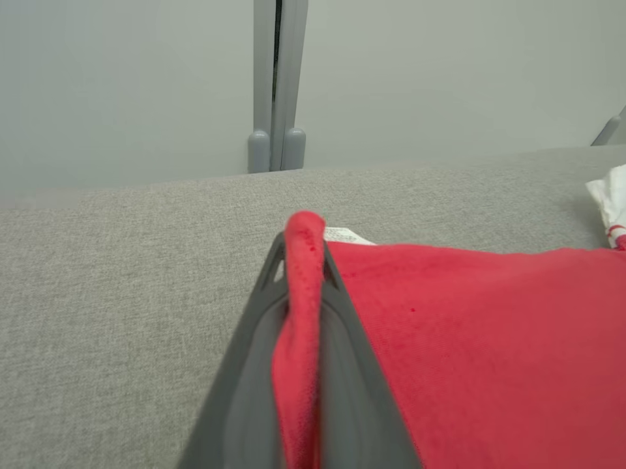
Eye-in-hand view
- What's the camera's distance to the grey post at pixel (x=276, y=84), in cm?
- About 51.5 cm
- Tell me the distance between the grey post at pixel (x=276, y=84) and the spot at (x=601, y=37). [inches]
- About 28.0 in
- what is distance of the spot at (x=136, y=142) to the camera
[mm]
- About 490 mm
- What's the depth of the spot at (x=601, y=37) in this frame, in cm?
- About 67.4 cm
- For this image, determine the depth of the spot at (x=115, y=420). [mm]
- About 113 mm
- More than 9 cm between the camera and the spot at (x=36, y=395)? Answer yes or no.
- Yes
